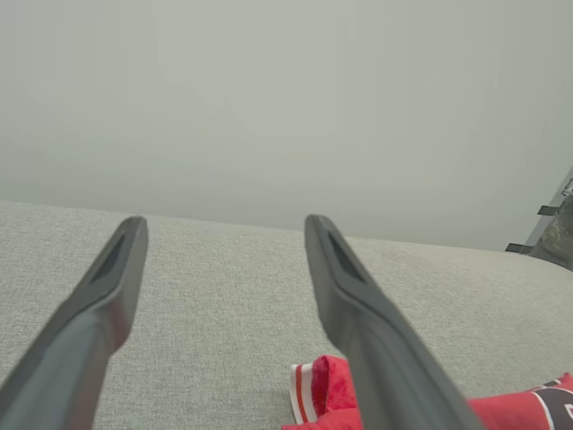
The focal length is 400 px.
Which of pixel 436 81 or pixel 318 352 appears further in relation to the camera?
pixel 436 81

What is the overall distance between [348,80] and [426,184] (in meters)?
0.259

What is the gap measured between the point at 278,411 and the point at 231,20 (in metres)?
0.525

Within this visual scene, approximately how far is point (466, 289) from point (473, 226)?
0.410 meters

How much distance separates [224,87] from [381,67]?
0.828 feet

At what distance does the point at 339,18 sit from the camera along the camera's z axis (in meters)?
0.617

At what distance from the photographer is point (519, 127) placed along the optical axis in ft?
2.576

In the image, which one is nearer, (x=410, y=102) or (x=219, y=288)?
(x=219, y=288)

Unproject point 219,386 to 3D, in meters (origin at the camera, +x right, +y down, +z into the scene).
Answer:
(-0.045, 0.115, 0.271)

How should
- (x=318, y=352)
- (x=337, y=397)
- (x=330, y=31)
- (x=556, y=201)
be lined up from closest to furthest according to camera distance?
(x=337, y=397), (x=318, y=352), (x=330, y=31), (x=556, y=201)

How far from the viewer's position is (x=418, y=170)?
2.567 ft

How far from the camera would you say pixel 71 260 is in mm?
334

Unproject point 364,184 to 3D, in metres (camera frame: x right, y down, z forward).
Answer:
(0.140, -0.057, 0.772)

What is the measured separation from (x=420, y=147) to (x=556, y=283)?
28.7cm

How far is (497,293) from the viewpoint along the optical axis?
0.527m

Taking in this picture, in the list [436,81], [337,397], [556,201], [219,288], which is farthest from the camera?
[556,201]

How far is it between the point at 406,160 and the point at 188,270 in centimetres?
51.9

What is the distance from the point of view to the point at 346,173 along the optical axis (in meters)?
0.751

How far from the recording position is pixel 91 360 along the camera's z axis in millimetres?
65

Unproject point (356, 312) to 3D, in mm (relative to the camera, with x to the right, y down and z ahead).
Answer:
(13, 19, 82)

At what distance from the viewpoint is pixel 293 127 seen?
68.7 cm

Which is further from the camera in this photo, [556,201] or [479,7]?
[556,201]

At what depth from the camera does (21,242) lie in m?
0.336
